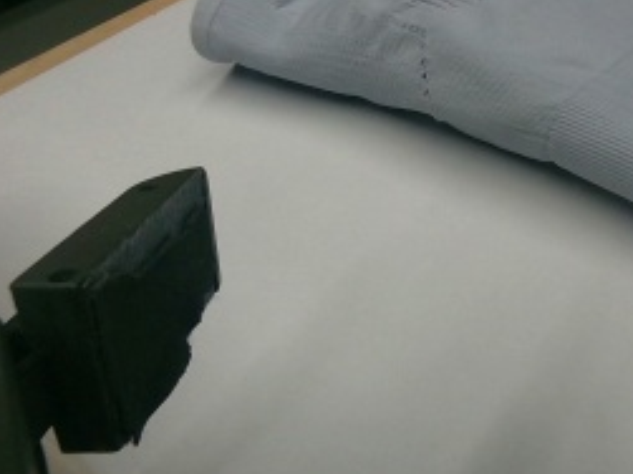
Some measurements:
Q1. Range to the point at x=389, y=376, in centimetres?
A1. 15.9 cm.

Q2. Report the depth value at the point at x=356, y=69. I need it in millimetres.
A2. 238 mm.

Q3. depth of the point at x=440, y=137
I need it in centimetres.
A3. 23.4 cm.

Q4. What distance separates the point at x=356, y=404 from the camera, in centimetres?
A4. 15.7 cm.

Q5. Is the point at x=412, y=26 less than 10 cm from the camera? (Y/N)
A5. N.

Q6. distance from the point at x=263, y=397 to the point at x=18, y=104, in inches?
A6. 11.5 in.

